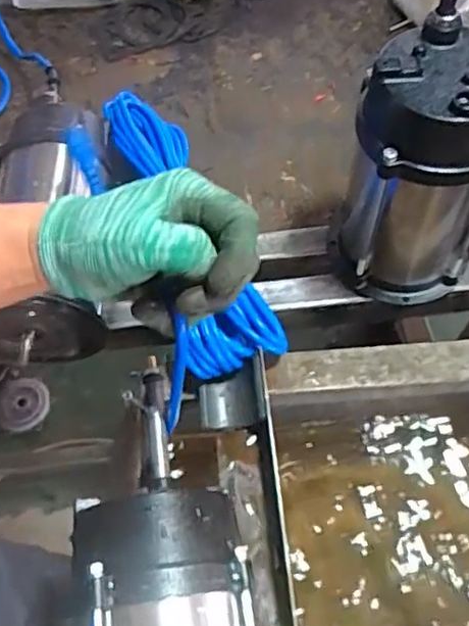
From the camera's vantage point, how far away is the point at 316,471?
2.301ft

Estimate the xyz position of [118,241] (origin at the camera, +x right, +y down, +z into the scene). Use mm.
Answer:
(-65, -41, 347)

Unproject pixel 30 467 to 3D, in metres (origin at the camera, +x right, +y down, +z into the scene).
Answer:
(-0.387, 0.282, 1.216)

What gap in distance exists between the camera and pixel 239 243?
14.10 inches

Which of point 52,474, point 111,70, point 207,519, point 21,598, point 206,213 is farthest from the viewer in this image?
point 52,474

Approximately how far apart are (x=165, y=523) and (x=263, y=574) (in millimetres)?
168

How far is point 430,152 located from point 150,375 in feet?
0.898

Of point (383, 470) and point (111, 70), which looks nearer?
point (383, 470)

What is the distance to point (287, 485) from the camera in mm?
699

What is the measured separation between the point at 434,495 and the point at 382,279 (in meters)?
0.222

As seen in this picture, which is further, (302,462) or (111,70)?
(111,70)

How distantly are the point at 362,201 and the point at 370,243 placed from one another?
42mm

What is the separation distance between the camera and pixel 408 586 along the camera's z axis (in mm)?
644

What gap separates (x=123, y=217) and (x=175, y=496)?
19.4 centimetres

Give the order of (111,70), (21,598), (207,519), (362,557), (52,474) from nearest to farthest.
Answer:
(207,519), (21,598), (362,557), (111,70), (52,474)

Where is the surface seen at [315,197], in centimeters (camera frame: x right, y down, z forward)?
(9.4, -13.9, 74.3)

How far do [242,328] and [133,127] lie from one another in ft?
0.953

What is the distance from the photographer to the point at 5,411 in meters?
1.420

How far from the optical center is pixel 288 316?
677 millimetres

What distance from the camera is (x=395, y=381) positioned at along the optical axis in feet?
2.096

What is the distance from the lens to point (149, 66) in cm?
82.8

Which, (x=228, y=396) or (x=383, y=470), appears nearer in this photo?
(x=228, y=396)

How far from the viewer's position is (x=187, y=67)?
2.722 ft
